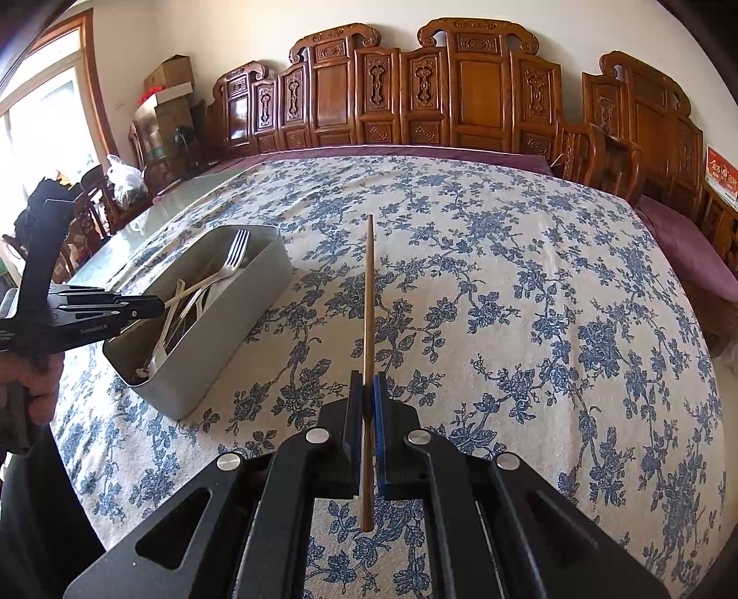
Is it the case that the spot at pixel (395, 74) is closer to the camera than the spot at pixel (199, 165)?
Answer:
Yes.
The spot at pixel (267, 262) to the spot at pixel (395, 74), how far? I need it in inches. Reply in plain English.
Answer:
Close to 49.0 inches.
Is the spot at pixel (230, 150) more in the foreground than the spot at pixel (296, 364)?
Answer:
No.
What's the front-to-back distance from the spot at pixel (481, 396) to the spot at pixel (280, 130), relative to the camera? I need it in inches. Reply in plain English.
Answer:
Roughly 44.8 inches farther from the camera.
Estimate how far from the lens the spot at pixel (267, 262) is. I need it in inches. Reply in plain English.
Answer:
Maybe 9.9 inches.
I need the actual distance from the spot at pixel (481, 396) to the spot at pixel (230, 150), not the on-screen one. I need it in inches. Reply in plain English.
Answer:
Straight line: 80.0 inches.
